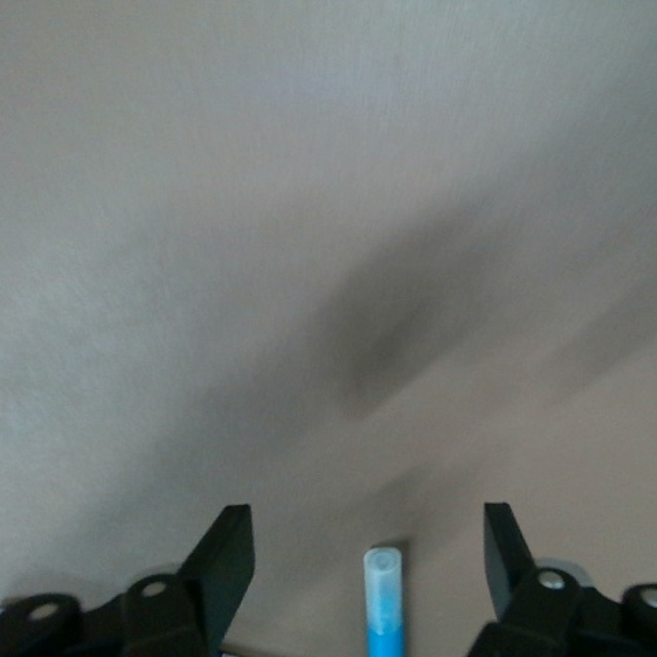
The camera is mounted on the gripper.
The in-plane displacement between the gripper axis and the blue marker at x=382, y=561 amounts to 0.00 m right and 0.05 m down.
